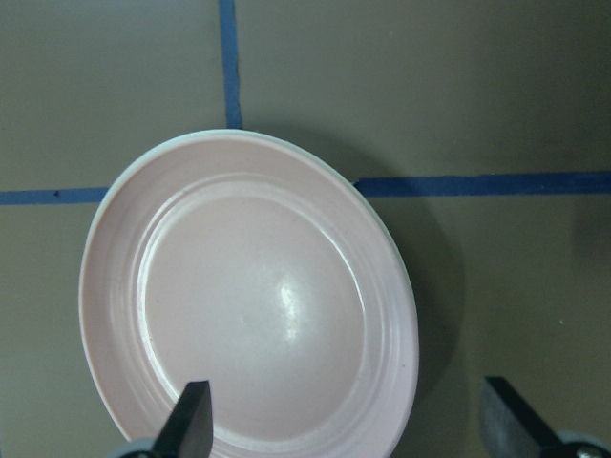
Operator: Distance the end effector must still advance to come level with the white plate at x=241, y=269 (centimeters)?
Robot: approximately 10.1 centimeters
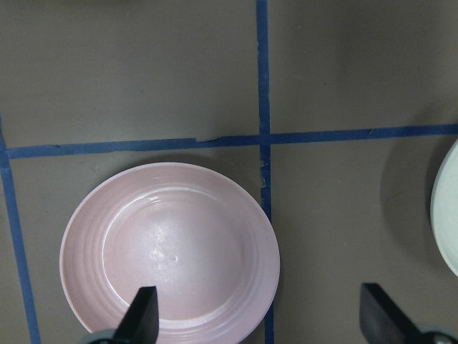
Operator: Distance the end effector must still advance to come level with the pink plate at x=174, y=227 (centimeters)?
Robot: approximately 16.3 centimeters
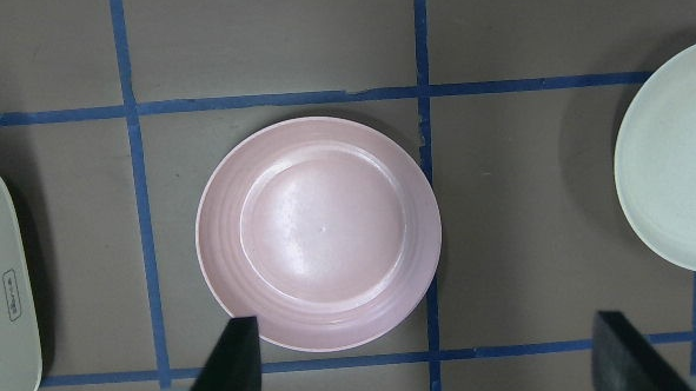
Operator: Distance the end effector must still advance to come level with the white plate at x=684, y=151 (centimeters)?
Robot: approximately 31.3 centimeters
